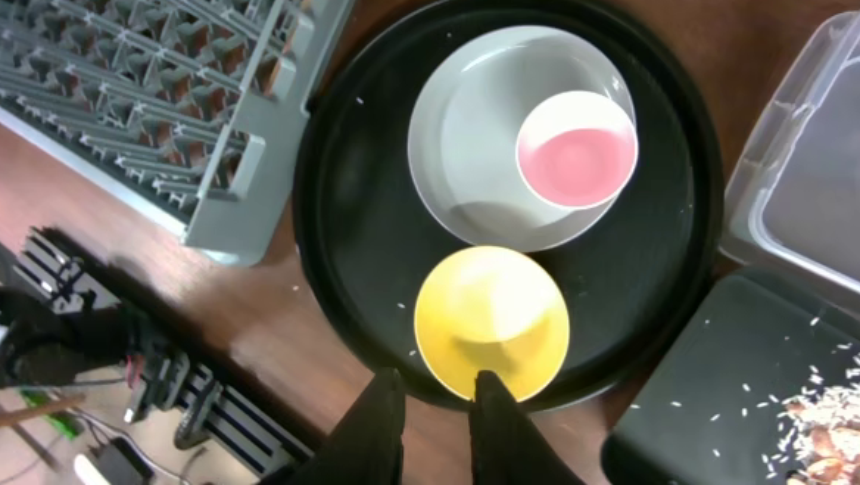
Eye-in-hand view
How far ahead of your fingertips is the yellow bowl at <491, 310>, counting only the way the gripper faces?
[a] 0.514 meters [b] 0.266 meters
b
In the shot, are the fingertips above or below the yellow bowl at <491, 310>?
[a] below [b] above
a
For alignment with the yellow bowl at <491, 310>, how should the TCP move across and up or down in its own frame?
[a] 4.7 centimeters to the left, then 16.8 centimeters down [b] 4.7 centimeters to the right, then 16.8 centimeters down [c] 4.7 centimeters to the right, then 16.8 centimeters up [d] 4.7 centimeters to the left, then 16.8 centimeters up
b
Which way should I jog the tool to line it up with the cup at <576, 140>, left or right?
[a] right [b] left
a
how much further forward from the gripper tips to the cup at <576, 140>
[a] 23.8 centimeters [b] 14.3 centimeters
a
